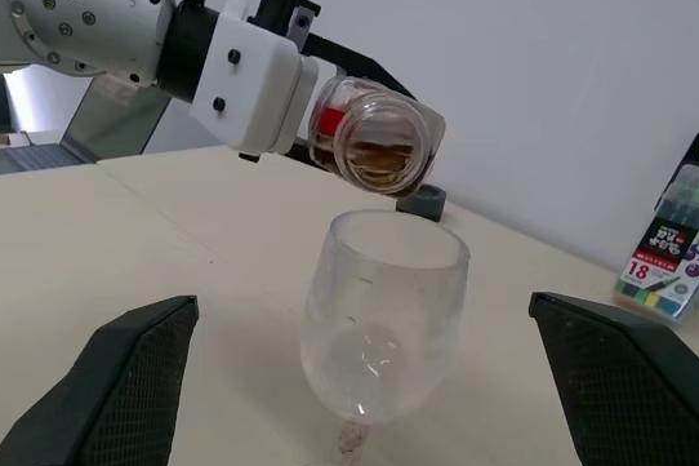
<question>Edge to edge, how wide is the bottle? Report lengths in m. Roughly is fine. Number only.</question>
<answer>0.06</answer>
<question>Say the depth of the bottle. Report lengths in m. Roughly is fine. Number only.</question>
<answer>0.22</answer>
